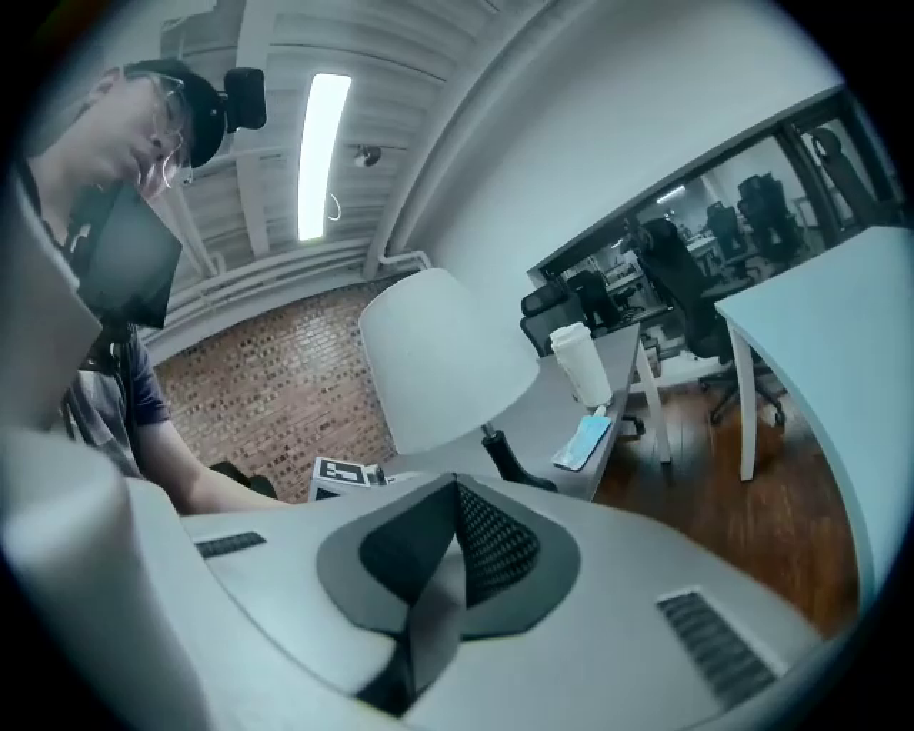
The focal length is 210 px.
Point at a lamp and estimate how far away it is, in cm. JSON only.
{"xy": [446, 369], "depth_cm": 20.8}
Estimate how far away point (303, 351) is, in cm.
187.2
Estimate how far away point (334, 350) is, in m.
2.045
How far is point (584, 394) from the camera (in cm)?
42.2
